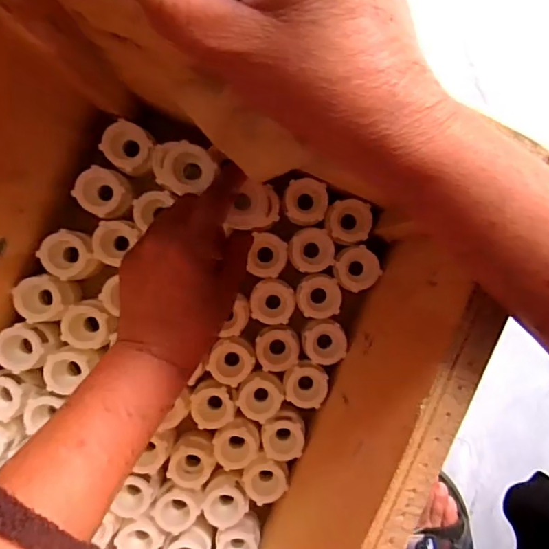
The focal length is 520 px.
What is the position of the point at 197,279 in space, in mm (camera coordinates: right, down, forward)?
(-48, 4, 345)

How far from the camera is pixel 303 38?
6.81 inches

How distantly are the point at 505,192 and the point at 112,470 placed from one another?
0.243 m

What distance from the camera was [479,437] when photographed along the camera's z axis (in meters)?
0.507

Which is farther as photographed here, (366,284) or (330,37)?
(366,284)

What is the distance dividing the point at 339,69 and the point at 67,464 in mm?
232

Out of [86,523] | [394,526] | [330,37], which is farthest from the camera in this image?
[86,523]

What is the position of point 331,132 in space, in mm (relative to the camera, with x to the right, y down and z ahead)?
(21, -51, 193)

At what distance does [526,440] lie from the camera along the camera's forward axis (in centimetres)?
50.8

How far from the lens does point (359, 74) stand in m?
0.176

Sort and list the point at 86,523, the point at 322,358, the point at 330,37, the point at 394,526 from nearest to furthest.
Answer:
the point at 330,37 < the point at 394,526 < the point at 86,523 < the point at 322,358

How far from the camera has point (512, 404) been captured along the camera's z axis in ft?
1.680

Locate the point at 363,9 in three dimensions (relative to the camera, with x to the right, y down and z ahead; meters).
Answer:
(0.029, -0.084, 0.172)

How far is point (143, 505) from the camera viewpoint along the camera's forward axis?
17.53 inches

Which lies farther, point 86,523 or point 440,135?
point 86,523

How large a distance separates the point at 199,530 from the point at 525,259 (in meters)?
0.398

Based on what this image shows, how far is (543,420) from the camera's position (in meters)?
0.510

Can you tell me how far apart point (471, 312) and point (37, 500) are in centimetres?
22.8

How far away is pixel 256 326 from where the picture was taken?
18.48 inches

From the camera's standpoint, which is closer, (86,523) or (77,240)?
(86,523)

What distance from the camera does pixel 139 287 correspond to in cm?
34.6

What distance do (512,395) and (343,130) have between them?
0.430m

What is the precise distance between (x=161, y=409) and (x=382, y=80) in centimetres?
22.8
